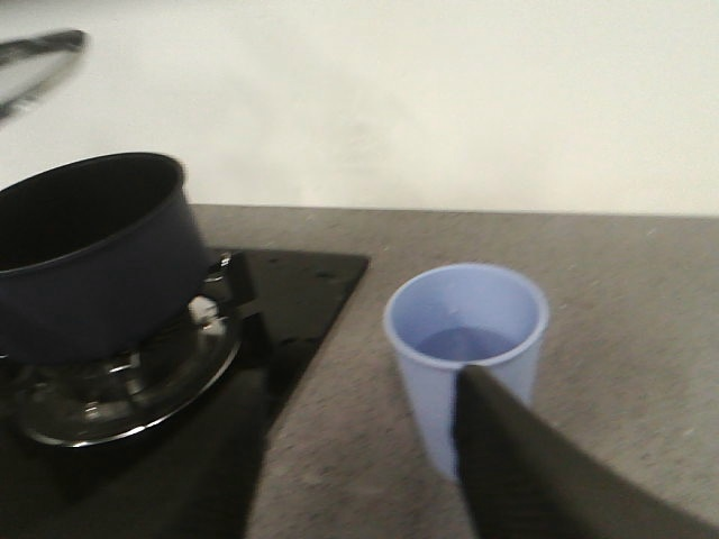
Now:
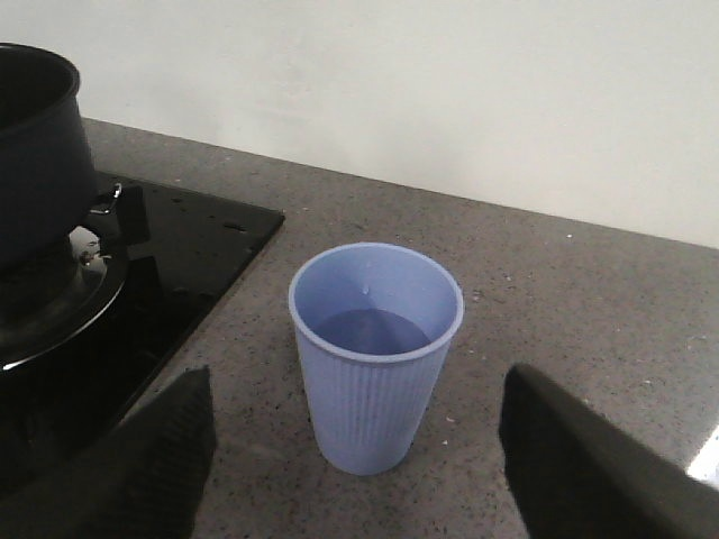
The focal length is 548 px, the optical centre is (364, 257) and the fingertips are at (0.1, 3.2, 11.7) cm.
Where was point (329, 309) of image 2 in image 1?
[423, 331]
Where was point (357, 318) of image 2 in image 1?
[450, 336]
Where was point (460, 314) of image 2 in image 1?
[543, 317]
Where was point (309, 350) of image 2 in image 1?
[411, 370]
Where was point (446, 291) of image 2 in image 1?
[527, 297]
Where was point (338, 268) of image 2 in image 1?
[425, 293]
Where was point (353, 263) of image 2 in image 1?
[437, 286]
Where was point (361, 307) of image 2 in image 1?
[451, 326]
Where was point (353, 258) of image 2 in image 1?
[437, 282]
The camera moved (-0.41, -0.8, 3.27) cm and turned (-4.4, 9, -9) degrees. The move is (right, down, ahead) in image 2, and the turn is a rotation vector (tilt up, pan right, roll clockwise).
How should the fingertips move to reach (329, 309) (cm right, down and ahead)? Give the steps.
Same point in image 1: (423, 331)
Lens distortion: small
Corrected for the turn = (423, 331) rotated by (4.4, -9, 9) degrees = (328, 290)
Shift in y = 290 - 309 = -19 px
Pixels from centre = 290 - 257 = 33 px
Depth = (focal length · move down - pixels from centre · move ahead) / shift = (548 · (-0.8) - 33 · 3.27) / (-19) = (-438.4 - 107.91) / (-19) = -546.31 / (-19) = 28.8 cm
Right of the camera = (x - centre x) · depth / focal length = (329 - 364) · 28.8 / 548 = -1.8 cm
Down from the camera = (y - centre y) · depth / focal length = (309 - 257) · 28.8 / 548 = 2.7 cm
From the fingertips = (right, down, depth) - fingertips = (-1.8, 2.7, 28.8) - (0.1, 3.2, 11.7) = (-1.9, -0.5, 17.1) cm
Is that point where the fingertips would close? no
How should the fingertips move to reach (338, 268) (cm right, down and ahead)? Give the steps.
Same point in image 1: (425, 293)
Lens distortion: small
Corrected for the turn = (425, 293) rotated by (4.4, -9, 9) degrees = (336, 253)
Shift in y = 253 - 268 = -15 px
Pixels from centre = 253 - 257 = -4 px
Depth = (focal length · move down - pixels from centre · move ahead) / shift = (548 · (-0.8) - (-4) · 3.27) / (-15) = (-438.4 - (-13.08)) / (-15) = -425.32 / (-15) = 28.4 cm
Right of the camera = (x - centre x) · depth / focal length = (338 - 364) · 28.4 / 548 = -1.3 cm
Down from the camera = (y - centre y) · depth / focal length = (268 - 257) · 28.4 / 548 = 0.6 cm
From the fingertips = (right, down, depth) - fingertips = (-1.3, 0.6, 28.4) - (0.1, 3.2, 11.7) = (-1.4, -2.6, 16.7) cm
Is that point where the fingertips would close? no
